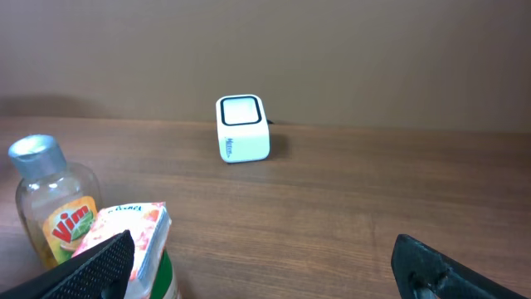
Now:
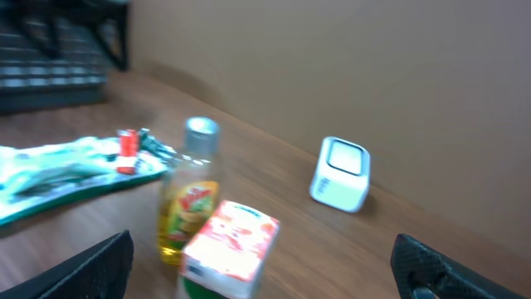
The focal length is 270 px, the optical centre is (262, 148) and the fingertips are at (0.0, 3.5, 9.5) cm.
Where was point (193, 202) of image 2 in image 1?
[73, 228]
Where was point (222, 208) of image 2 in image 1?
[98, 219]
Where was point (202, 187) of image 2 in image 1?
[73, 208]
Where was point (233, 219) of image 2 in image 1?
[105, 225]
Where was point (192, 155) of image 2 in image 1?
[39, 181]
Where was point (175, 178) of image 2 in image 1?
[33, 213]
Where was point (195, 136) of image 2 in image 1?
[25, 161]
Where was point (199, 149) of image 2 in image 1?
[43, 172]
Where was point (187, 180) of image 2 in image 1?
[49, 209]
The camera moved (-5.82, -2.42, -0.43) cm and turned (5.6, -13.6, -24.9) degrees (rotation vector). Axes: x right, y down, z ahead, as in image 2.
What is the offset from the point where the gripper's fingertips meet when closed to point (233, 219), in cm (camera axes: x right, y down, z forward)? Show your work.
In image 1: (105, 225)
Lens distortion: small
Without the rotation = (105, 225) rotated by (-5.6, 13.6, 24.9) degrees = (157, 189)
Disparity in x = 157 - 233 = -76 px
Pixels from centre = 157 - 262 = -105 px
Depth = (focal length * move right - pixels from centre * move ahead) / disparity = (270 * (-5.82) - (-105) * (-0.43)) / (-76) = (-1571.4 - 45.15) / (-76) = -1616.55 / (-76) = 21.3 cm
Right of the camera = (x - centre x) * depth / focal length = (233 - 262) * 21.3 / 270 = -2.3 cm
Down from the camera = (y - centre y) * depth / focal length = (219 - 148) * 21.3 / 270 = 5.6 cm
Offset = (right, down, depth) - fingertips = (-2.3, 5.6, 21.3) - (0.0, 3.5, 9.5) = (-2.3, 2.1, 11.8) cm
Would the fingertips close on that exact spot? no
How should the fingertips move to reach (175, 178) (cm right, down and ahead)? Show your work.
In image 1: (33, 213)
Lens distortion: small
Without the rotation = (33, 213) rotated by (-5.6, 13.6, 24.9) degrees = (113, 152)
Disparity in x = 113 - 175 = -62 px
Pixels from centre = 113 - 262 = -149 px
Depth = (focal length * move right - pixels from centre * move ahead) / disparity = (270 * (-5.82) - (-149) * (-0.43)) / (-62) = (-1571.4 - 64.07) / (-62) = -1635.47 / (-62) = 26.4 cm
Right of the camera = (x - centre x) * depth / focal length = (175 - 262) * 26.4 / 270 = -8.5 cm
Down from the camera = (y - centre y) * depth / focal length = (178 - 148) * 26.4 / 270 = 2.9 cm
Offset = (right, down, depth) - fingertips = (-8.5, 2.9, 26.4) - (0.0, 3.5, 9.5) = (-8.5, -0.6, 16.9) cm
Would the fingertips close on that exact spot? no
